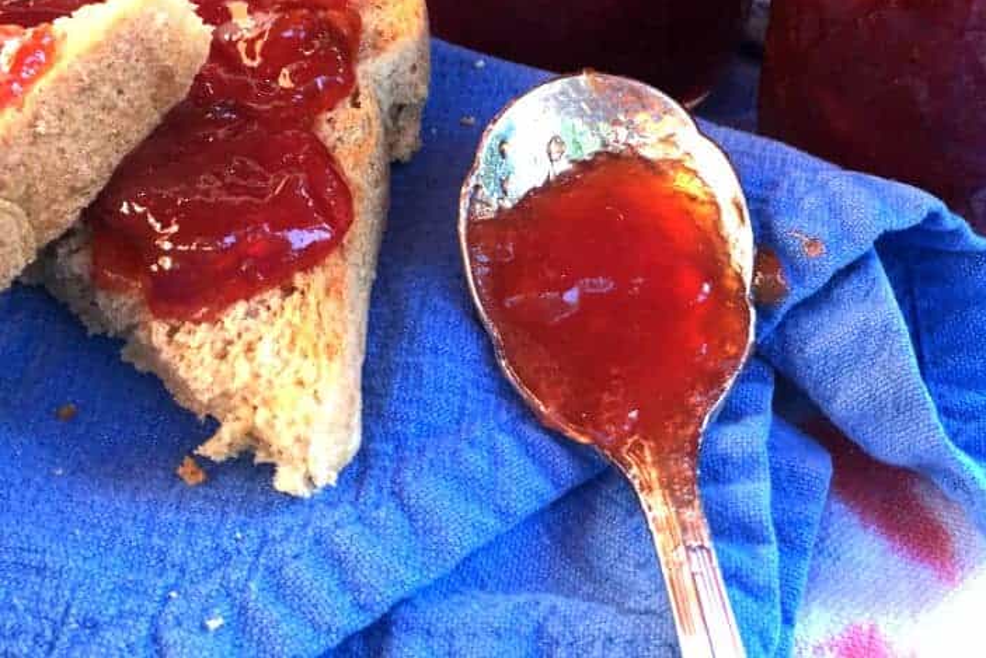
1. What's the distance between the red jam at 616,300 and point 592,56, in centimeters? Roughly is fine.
7 centimetres
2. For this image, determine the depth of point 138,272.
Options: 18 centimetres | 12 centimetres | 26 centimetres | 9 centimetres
26 centimetres
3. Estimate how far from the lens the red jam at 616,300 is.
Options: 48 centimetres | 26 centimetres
26 centimetres
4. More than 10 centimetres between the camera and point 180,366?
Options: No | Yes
Yes
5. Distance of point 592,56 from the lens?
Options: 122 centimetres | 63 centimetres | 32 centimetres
32 centimetres
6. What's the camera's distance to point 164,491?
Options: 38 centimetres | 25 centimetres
25 centimetres
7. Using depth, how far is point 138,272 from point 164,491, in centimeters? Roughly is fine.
3 centimetres
